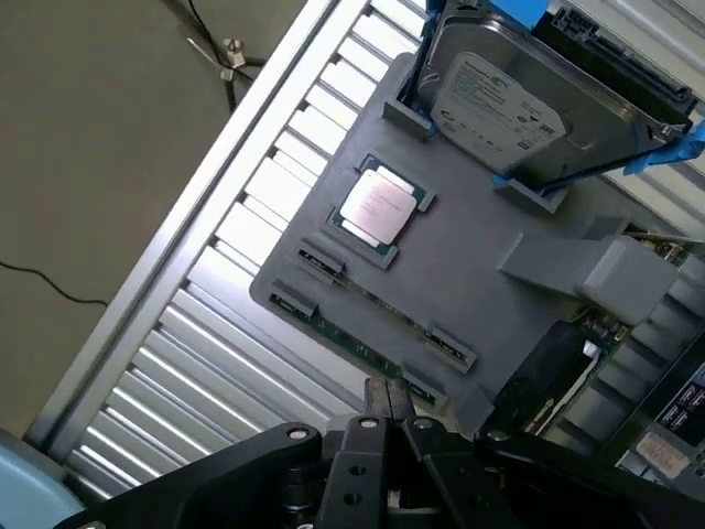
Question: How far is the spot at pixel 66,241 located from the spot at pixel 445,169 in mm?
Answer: Measured point to point, the spot at pixel 66,241 and the spot at pixel 445,169 are 1204 mm apart.

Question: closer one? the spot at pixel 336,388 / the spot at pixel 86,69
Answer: Between the spot at pixel 336,388 and the spot at pixel 86,69, the one that comes first in depth is the spot at pixel 336,388.

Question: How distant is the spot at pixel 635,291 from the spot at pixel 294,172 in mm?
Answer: Measured in 3D, the distance from the spot at pixel 294,172 to the spot at pixel 635,291 is 229 mm.

